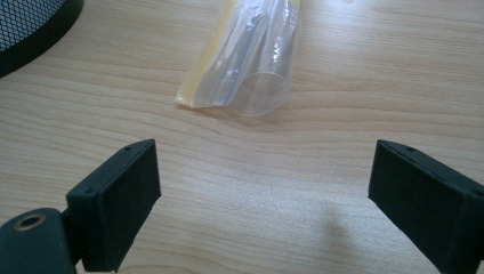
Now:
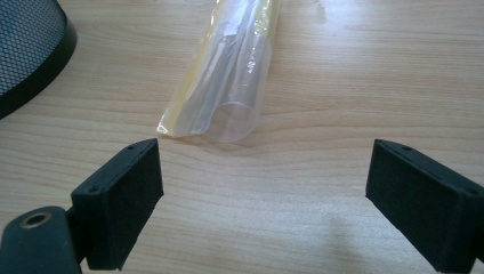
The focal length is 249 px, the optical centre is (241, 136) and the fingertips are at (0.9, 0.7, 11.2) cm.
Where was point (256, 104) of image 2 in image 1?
[288, 76]
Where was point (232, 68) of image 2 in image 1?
[262, 38]
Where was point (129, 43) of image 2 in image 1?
[142, 8]
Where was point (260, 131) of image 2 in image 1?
[285, 108]
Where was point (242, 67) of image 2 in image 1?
[272, 38]
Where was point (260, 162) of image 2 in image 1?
[285, 139]
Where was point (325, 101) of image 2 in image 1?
[353, 82]
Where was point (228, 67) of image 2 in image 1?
[255, 39]
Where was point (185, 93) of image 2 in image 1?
[205, 63]
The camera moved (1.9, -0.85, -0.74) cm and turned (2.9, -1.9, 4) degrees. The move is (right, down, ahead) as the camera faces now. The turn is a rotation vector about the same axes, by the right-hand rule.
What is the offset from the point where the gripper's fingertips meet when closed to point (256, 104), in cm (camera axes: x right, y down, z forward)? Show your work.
Same point in image 1: (288, 76)
Lens distortion: small
Corrected for the turn = (288, 76) rotated by (-2.9, 1.9, -4) degrees = (292, 85)
Disparity in x = 292 - 256 = 36 px
Pixels from centre = 292 - 241 = 51 px
Depth = (focal length * move right - pixels from centre * move ahead) / disparity = (249 * 1.9 - 51 * (-0.74)) / 36 = (473.1 - (-37.74)) / 36 = 510.84 / 36 = 14.2 cm
Right of the camera = (x - centre x) * depth / focal length = (256 - 241) * 14.2 / 249 = 0.9 cm
Down from the camera = (y - centre y) * depth / focal length = (104 - 136) * 14.2 / 249 = -1.8 cm
Offset = (right, down, depth) - fingertips = (0.9, -1.8, 14.2) - (0.9, 0.7, 11.2) = (0.0, -2.5, 3.0) cm
Is that point where the fingertips would close? no
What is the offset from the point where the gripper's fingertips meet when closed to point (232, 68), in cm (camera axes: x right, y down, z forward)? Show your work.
Same point in image 1: (262, 38)
Lens distortion: small
Corrected for the turn = (262, 38) rotated by (-2.9, 1.9, -4) degrees = (264, 51)
Disparity in x = 264 - 232 = 32 px
Pixels from centre = 264 - 241 = 23 px
Depth = (focal length * move right - pixels from centre * move ahead) / disparity = (249 * 1.9 - 23 * (-0.74)) / 32 = (473.1 - (-17.02)) / 32 = 490.12 / 32 = 15.3 cm
Right of the camera = (x - centre x) * depth / focal length = (232 - 241) * 15.3 / 249 = -0.6 cm
Down from the camera = (y - centre y) * depth / focal length = (68 - 136) * 15.3 / 249 = -4.2 cm
Offset = (right, down, depth) - fingertips = (-0.6, -4.2, 15.3) - (0.9, 0.7, 11.2) = (-1.5, -4.9, 4.1) cm
Is that point where the fingertips would close? no
